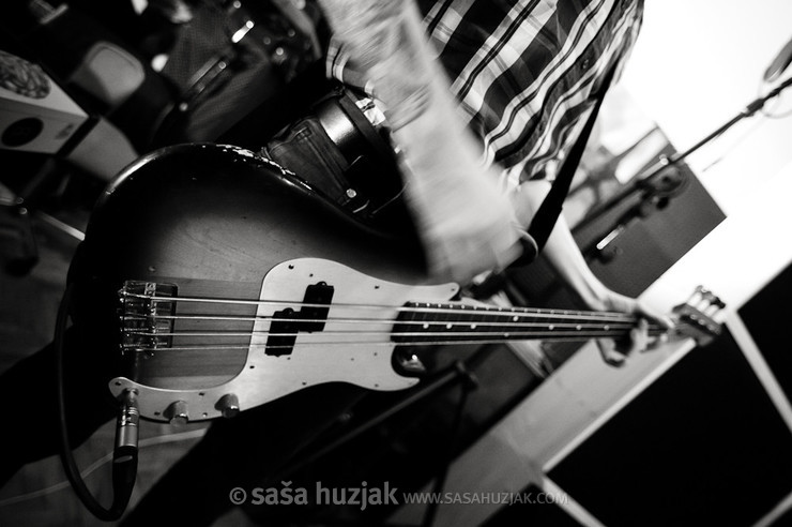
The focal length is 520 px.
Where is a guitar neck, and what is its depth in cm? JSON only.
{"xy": [505, 324], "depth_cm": 89.5}
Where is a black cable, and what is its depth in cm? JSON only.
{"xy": [66, 455], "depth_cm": 56.8}
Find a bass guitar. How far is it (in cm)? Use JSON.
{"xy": [274, 288], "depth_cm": 65.9}
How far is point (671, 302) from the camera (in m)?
1.174
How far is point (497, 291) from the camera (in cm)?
123.4
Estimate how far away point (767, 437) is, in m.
1.295
